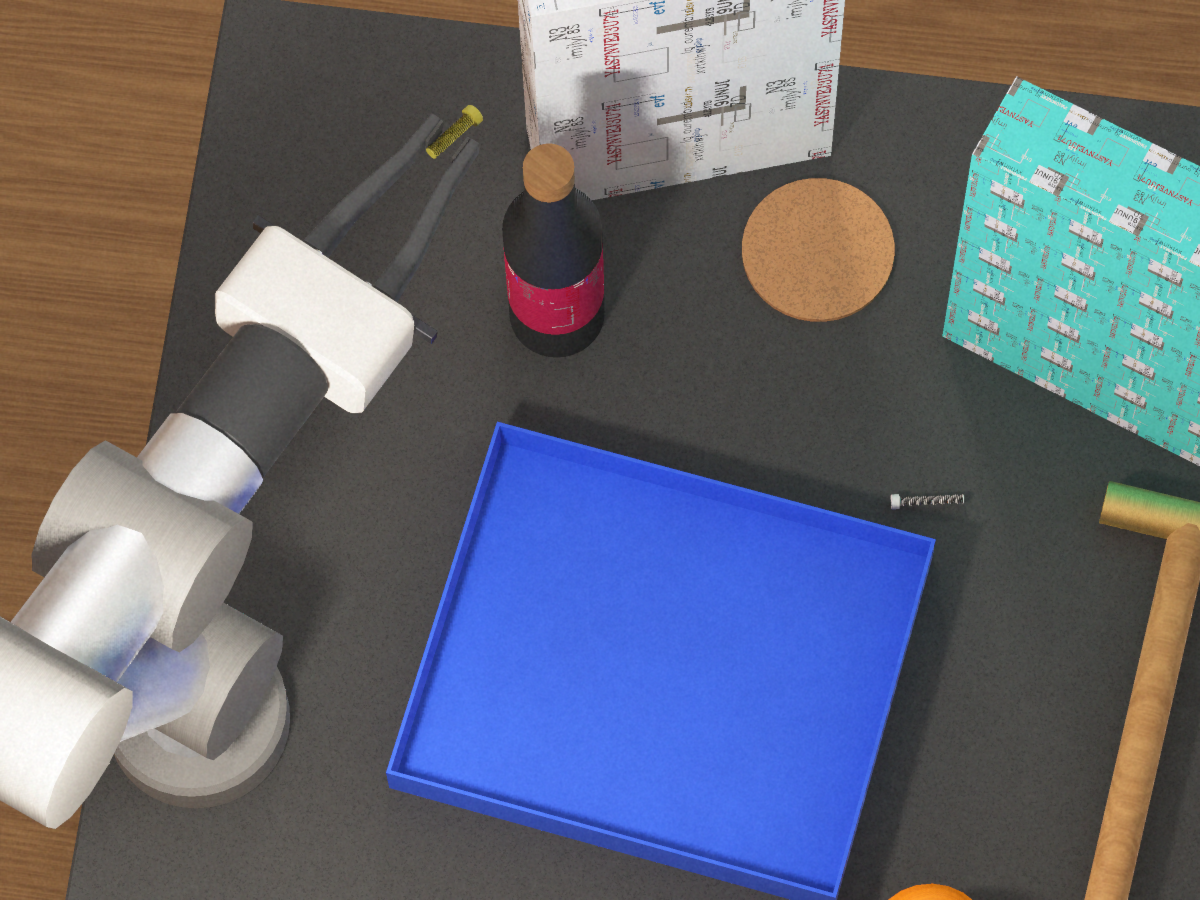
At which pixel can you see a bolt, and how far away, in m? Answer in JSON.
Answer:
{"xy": [455, 130], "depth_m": 2.604}

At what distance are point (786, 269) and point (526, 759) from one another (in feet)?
1.174

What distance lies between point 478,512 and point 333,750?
17.4 cm

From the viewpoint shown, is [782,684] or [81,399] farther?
[81,399]

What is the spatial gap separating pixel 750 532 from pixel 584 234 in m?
0.228

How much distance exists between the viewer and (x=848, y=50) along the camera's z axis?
362.0cm

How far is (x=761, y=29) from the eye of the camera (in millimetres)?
2665

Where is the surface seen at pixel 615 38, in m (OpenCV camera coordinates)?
(0.009, -0.241, 2.636)

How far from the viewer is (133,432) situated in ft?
11.538

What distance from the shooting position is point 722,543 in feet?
9.106

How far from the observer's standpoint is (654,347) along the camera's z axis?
282.3 cm

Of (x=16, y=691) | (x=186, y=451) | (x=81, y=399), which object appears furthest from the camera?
(x=81, y=399)

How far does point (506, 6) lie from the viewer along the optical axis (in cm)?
363.7

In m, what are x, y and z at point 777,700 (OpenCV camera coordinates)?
(0.108, 0.153, 2.741)

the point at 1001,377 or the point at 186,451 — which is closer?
the point at 186,451

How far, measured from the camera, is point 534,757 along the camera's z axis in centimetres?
273.1

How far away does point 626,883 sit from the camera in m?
2.707

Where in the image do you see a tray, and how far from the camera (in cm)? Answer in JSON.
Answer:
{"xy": [662, 665], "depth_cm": 274.9}

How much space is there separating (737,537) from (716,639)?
0.067 m
